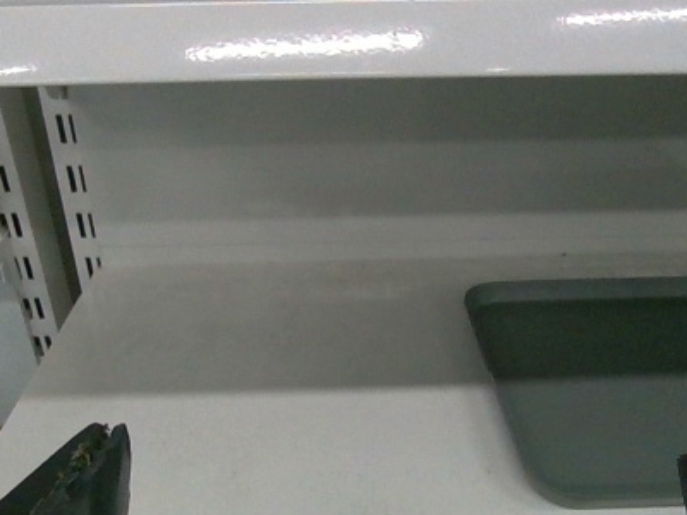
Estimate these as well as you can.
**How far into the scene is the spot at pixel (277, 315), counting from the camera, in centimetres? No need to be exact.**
59 centimetres

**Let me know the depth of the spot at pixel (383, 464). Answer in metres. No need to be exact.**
0.43 metres

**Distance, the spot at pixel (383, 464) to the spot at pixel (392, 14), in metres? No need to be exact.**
0.29 metres

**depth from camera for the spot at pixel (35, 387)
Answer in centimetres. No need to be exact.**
51 centimetres

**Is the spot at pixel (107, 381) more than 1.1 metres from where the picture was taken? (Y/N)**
N

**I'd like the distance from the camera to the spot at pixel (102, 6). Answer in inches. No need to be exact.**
9 inches

